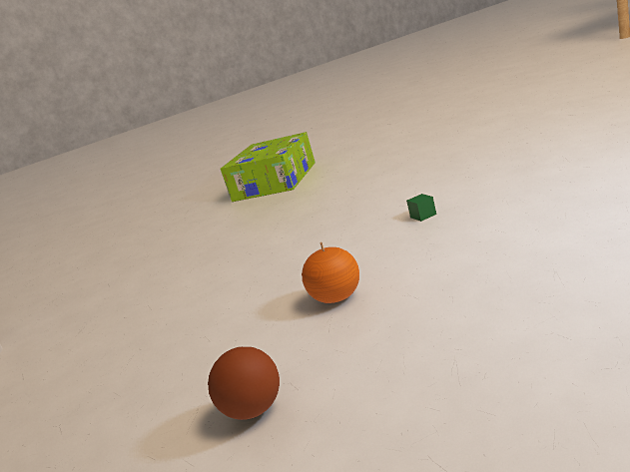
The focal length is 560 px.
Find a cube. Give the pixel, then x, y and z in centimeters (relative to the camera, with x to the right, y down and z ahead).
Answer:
(421, 207), at (14.1, -3.8, 73.5)

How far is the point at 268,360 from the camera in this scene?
44.7 centimetres

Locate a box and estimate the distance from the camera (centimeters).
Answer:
[269, 167], 105.3 centimeters

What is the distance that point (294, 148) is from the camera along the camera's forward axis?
3.609 feet

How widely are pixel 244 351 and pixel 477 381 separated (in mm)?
181

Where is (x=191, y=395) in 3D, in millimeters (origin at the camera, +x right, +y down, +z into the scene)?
(-111, 144, 512)

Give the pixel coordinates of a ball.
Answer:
(244,382)

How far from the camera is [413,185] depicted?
890 mm

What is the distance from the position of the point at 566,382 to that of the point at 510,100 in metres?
1.000

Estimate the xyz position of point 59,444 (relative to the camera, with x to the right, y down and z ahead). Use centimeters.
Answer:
(-22.3, 18.2, 50.0)

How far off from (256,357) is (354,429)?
0.094 m

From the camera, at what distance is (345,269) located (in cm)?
57.0

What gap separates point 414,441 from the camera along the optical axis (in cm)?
38.0

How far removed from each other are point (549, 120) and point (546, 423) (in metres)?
0.792

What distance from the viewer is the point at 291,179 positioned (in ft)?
3.465

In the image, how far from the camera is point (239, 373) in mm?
429

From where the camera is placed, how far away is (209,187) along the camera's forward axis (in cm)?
128.1
